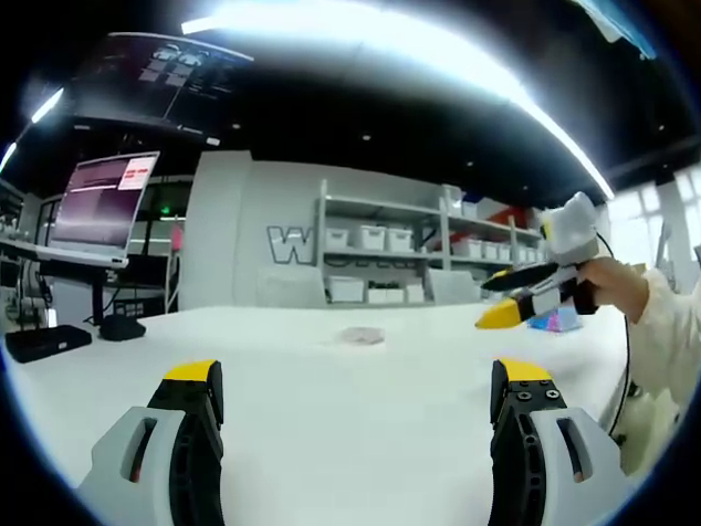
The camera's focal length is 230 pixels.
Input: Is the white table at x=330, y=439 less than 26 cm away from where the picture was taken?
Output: yep
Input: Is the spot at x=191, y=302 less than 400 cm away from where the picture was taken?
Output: yep
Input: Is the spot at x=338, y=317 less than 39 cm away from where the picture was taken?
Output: nope
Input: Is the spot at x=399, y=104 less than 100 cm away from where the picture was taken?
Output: nope
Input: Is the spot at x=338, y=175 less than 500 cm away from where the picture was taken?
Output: yep
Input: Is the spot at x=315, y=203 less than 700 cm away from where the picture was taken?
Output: yep
